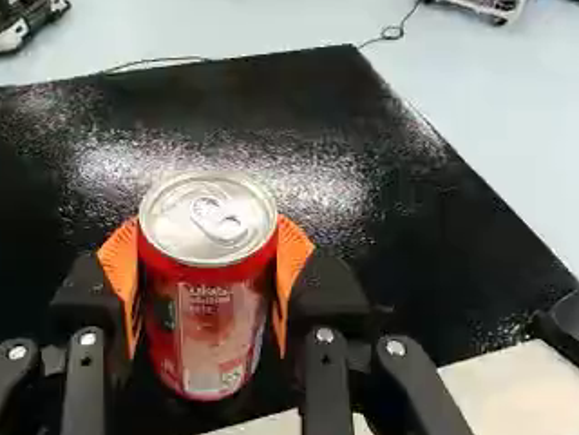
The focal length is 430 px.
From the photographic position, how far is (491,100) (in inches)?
77.16

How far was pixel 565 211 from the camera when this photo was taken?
1.59 metres

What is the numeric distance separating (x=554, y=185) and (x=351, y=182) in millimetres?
1563

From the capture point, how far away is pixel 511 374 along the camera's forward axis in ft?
0.90

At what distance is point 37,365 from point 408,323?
0.712ft

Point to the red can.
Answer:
[208,298]

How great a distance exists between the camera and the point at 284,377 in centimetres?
25.0

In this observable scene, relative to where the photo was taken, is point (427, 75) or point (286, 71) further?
point (427, 75)

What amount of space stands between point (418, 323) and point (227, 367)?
0.434ft

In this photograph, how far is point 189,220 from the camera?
0.17 meters

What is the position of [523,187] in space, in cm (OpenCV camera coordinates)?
(77.9, -11.4, 163.6)

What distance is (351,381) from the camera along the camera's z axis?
0.423ft

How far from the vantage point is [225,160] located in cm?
34.5

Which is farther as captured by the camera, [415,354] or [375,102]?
[375,102]

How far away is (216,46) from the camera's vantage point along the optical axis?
6.485ft

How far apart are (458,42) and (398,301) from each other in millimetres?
2335

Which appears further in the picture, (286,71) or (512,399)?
(286,71)

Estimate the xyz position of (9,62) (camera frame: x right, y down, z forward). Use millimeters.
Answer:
(-1238, -682, 1660)
